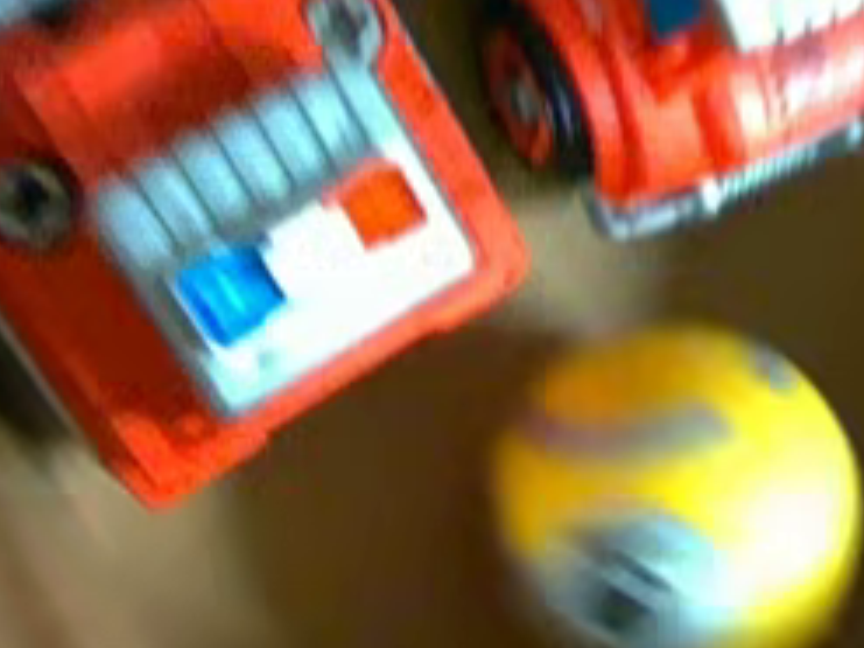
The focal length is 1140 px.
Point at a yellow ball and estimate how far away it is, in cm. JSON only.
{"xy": [673, 464], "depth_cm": 16.8}
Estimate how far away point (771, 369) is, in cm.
17.8
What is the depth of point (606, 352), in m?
0.180
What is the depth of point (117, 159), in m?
0.118
